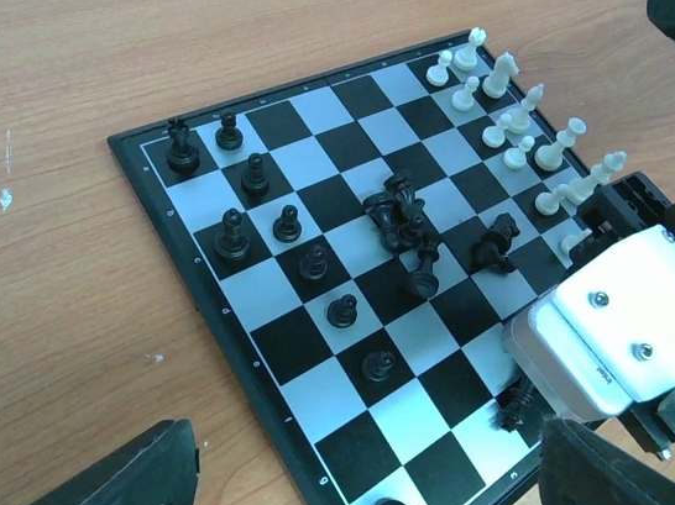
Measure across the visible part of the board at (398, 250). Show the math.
True size ≈ 27.9 cm
Edge pixels: (303, 80), (530, 486)
Size in the image = sqrt((530 - 303)^2 + (486 - 80)^2) = 465 px
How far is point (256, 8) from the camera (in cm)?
36.0
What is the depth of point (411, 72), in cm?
34.7
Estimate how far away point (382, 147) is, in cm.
31.2
